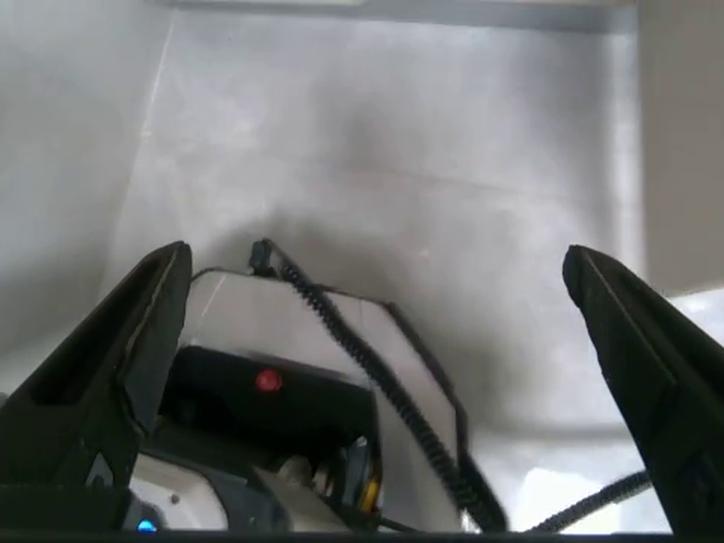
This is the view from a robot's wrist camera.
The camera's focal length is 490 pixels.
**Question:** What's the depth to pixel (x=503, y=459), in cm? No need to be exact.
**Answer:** Approx. 74 centimetres.

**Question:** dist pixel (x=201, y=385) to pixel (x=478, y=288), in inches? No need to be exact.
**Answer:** Approx. 17 inches.

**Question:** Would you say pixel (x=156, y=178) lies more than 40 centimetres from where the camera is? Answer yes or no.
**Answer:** Yes.

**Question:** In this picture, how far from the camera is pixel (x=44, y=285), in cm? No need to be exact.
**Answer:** Approx. 80 centimetres.

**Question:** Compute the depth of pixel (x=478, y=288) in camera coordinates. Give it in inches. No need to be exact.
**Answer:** Approx. 30 inches.

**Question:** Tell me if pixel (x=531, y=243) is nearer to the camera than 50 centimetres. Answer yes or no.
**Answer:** No.

